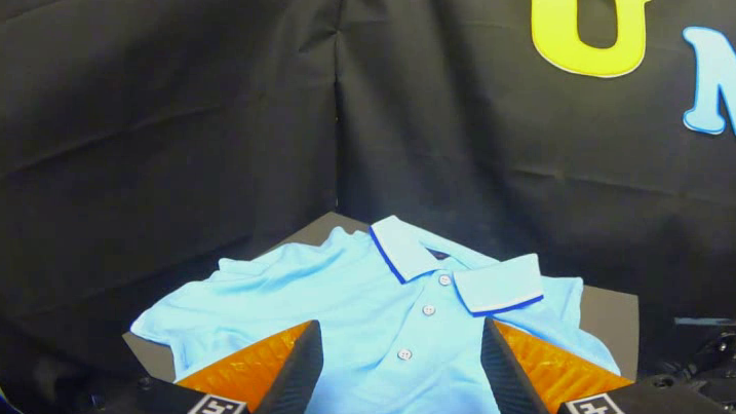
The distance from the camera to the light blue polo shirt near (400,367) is 20.0 cm.
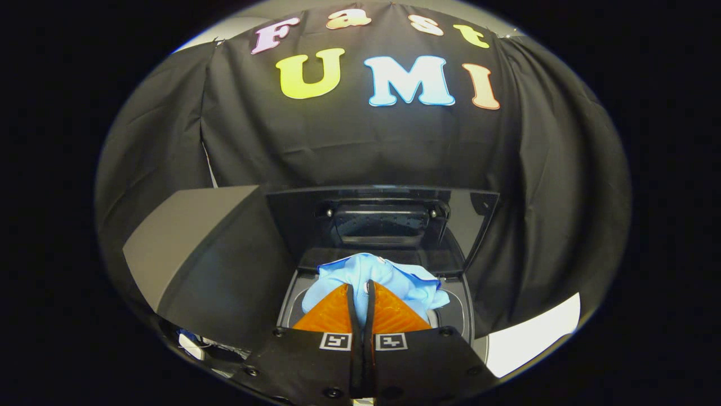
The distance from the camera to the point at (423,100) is 61.6 cm.
